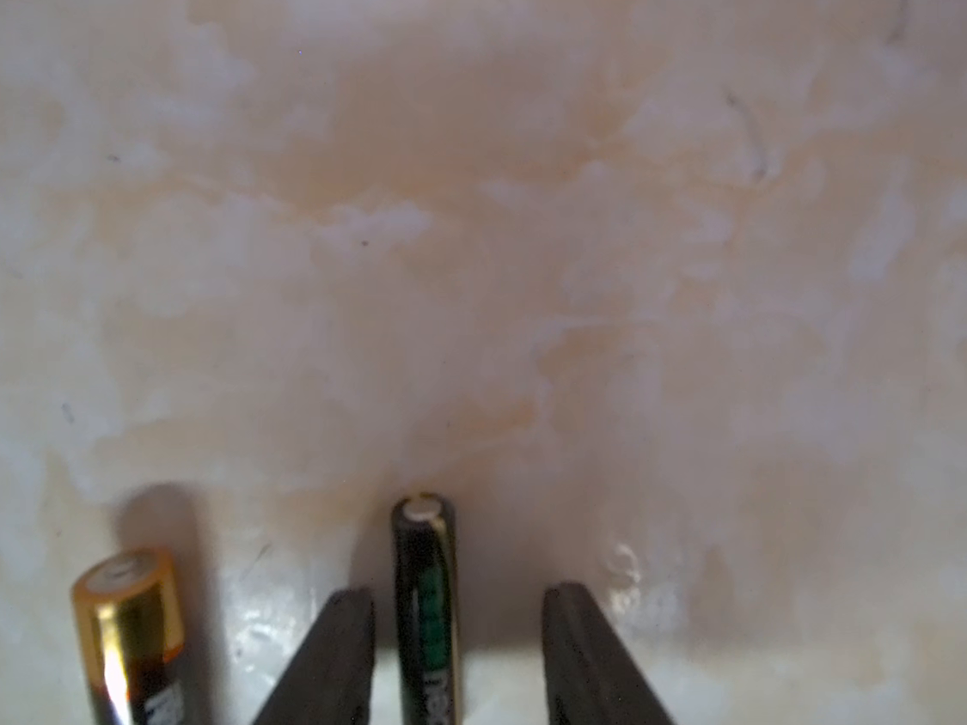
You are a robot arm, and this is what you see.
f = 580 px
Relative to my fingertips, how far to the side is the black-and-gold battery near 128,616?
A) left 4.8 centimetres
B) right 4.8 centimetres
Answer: A)
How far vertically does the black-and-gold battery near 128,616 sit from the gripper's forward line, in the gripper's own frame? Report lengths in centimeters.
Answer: up 1.2 centimetres
